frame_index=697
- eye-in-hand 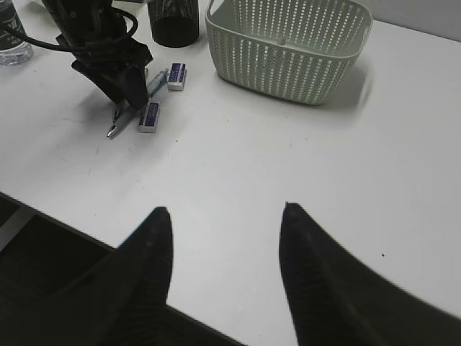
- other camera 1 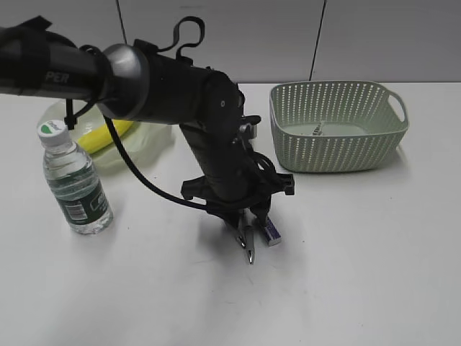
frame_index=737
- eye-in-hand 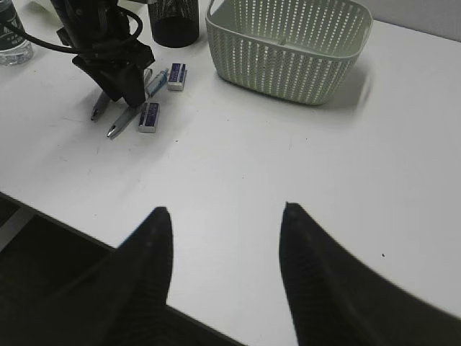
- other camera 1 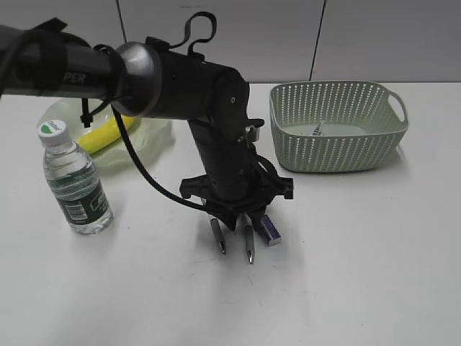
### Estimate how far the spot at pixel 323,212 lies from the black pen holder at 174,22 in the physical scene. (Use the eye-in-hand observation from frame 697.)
The vector from the black pen holder at 174,22 to the spot at pixel 323,212 has a length of 355 mm.

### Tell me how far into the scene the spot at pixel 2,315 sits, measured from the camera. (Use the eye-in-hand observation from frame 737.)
From the lens, the spot at pixel 2,315 is about 1014 mm away.

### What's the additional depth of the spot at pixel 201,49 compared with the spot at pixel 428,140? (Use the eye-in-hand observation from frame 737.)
The spot at pixel 201,49 is more remote from the camera than the spot at pixel 428,140 by 105 mm.

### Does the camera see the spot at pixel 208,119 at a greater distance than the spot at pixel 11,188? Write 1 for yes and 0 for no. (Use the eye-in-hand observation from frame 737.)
1

